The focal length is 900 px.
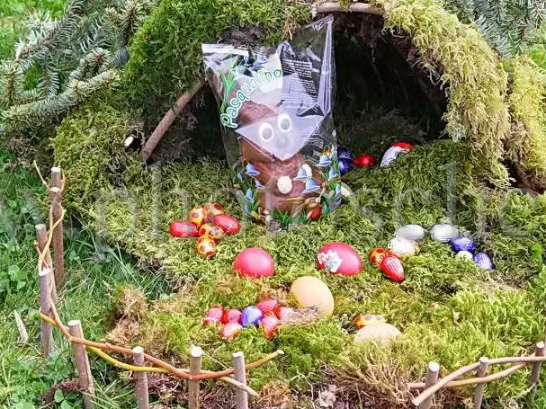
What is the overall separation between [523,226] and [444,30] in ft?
2.87

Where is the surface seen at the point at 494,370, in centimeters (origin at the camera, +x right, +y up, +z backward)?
(74, -56, -304)

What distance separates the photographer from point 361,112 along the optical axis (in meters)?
4.52

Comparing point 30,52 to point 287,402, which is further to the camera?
point 30,52

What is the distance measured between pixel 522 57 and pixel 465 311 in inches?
66.6

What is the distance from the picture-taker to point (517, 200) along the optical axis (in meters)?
3.75

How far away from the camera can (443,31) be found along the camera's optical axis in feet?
11.3

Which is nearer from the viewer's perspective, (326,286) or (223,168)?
(326,286)

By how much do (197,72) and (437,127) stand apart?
4.42 feet

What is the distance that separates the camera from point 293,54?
377 centimetres

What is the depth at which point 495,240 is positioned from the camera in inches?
146

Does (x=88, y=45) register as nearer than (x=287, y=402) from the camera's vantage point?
No

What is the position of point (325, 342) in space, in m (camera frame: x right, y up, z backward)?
(0.18, -0.48, -3.14)

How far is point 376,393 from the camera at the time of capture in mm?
2980

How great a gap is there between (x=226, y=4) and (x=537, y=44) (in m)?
1.80

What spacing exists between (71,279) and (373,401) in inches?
55.8

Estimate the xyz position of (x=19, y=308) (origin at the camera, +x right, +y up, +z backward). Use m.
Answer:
(-1.01, -0.41, -3.60)

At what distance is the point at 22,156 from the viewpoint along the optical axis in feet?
13.4

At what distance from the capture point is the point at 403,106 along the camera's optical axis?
15.1ft

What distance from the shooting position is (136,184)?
3.94 metres

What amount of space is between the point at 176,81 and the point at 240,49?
1.01ft
